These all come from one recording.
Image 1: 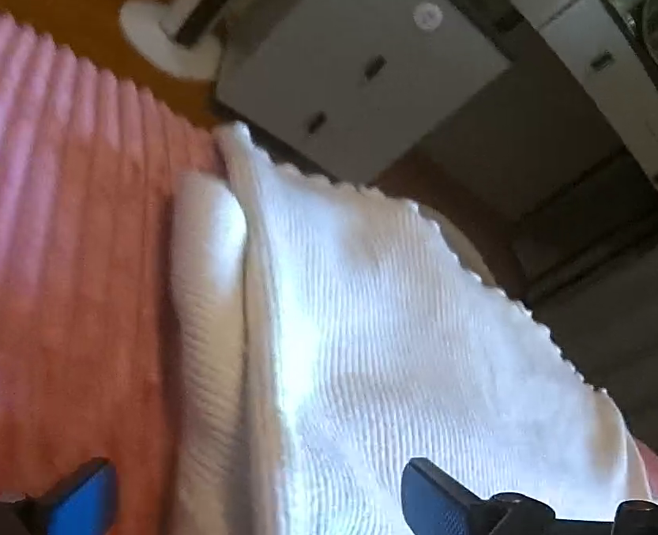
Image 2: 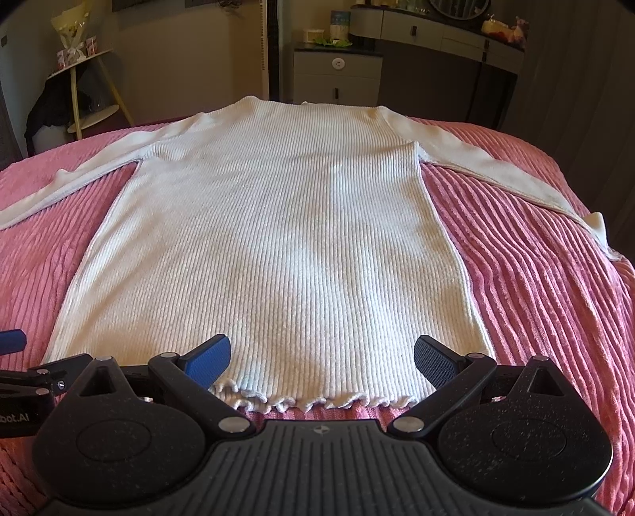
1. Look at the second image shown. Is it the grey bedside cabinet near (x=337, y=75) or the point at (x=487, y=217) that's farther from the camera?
The grey bedside cabinet near (x=337, y=75) is further away.
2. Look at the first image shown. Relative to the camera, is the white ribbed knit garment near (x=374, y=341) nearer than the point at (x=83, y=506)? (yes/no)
no
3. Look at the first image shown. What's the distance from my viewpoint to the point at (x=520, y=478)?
Roughly 0.276 m from the viewpoint.
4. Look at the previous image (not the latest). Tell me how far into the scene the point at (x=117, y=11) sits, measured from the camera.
Looks like 1.186 m.
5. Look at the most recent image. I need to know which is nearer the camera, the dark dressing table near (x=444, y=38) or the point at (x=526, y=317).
The closer one is the point at (x=526, y=317).
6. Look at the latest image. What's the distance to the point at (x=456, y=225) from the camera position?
Looks like 0.272 m.
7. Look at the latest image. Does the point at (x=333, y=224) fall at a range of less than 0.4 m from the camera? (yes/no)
yes
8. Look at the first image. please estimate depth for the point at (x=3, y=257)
I'd estimate 0.159 m.
